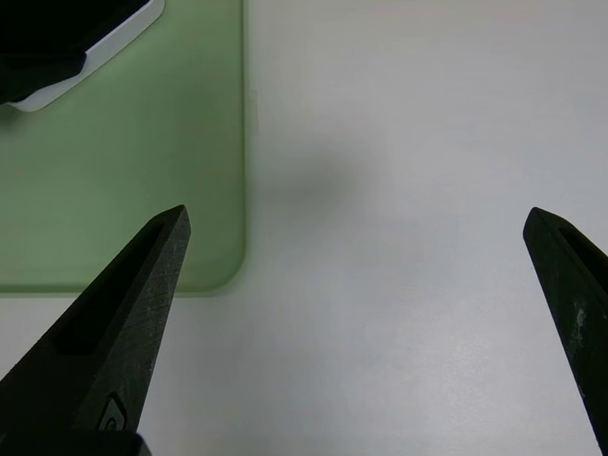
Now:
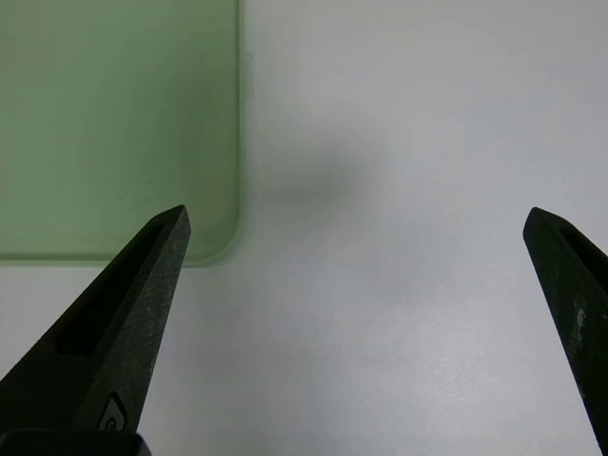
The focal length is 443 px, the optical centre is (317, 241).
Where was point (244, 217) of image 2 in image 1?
[250, 248]
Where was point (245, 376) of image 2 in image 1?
[252, 402]
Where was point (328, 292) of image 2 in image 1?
[331, 320]
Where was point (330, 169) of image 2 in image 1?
[333, 201]
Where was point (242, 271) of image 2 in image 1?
[248, 300]
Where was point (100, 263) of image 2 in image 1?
hidden
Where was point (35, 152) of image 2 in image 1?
[48, 186]
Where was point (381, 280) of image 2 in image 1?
[383, 308]
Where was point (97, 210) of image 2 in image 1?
[108, 242]
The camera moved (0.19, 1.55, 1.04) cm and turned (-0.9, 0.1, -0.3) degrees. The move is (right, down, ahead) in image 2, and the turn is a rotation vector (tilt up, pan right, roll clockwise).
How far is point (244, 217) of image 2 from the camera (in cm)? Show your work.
Match in image 1: (250, 248)
Lens distortion: small
Corrected for the turn = (250, 248) rotated by (0.9, -0.1, 0.3) degrees = (249, 241)
Shift in y = 241 - 217 = 24 px
Pixels from centre = 241 - 241 = 0 px
Depth = (focal length × move down - pixels from centre × move ahead) / shift = (443 × 1.55 - 0 × 1.04) / 24 = (686.65 - 0) / 24 = 686.65 / 24 = 28.6 cm
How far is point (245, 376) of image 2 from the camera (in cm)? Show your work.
Match in image 1: (252, 402)
Lens distortion: small
Corrected for the turn = (252, 402) rotated by (0.9, -0.1, 0.3) degrees = (251, 394)
Shift in y = 394 - 376 = 18 px
Pixels from centre = 394 - 241 = 153 px
Depth = (focal length × move down - pixels from centre × move ahead) / shift = (443 × 1.55 - 153 × 1.04) / 18 = (686.65 - 159.12) / 18 = 527.53 / 18 = 29.3 cm
